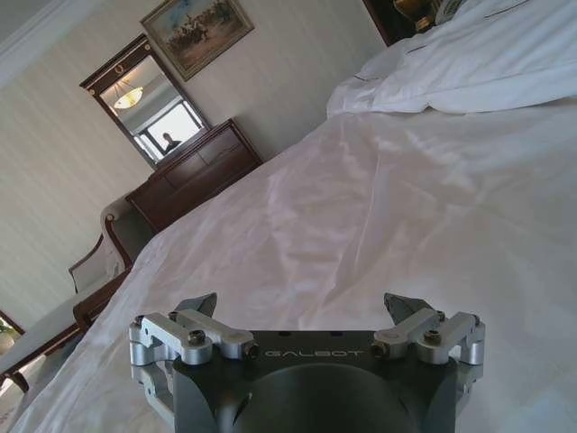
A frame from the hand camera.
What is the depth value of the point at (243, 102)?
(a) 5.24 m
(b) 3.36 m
b
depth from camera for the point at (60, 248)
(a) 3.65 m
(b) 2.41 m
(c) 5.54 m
a
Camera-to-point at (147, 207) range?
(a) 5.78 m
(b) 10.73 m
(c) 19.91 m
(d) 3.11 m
d
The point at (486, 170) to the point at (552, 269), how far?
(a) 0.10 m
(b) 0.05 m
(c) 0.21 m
c
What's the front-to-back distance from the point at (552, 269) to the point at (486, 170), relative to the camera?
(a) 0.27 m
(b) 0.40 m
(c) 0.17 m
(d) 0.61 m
c
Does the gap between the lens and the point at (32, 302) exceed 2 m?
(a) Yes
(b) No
a
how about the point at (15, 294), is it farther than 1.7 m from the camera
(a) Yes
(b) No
a
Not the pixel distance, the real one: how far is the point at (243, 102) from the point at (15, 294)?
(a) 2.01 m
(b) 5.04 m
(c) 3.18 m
c
